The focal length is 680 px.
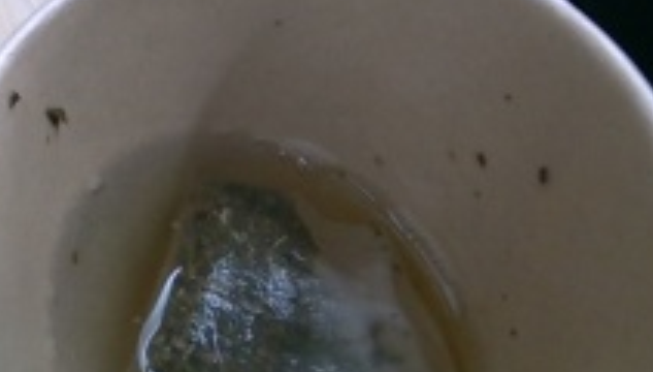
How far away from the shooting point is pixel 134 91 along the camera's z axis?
0.10 m

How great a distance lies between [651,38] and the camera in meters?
0.84

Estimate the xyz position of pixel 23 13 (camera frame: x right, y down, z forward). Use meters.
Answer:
(-0.163, -0.093, 0.337)

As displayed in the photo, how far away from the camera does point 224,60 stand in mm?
113

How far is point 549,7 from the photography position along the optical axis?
9.1 centimetres

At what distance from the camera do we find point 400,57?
11.0 cm

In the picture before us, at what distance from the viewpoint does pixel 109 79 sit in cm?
9.4

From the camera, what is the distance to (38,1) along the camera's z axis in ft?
1.15

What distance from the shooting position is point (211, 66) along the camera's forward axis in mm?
113

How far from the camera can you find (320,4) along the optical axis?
106mm

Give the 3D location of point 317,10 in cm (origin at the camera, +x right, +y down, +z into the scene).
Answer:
(-0.2, -2.8, 10.7)
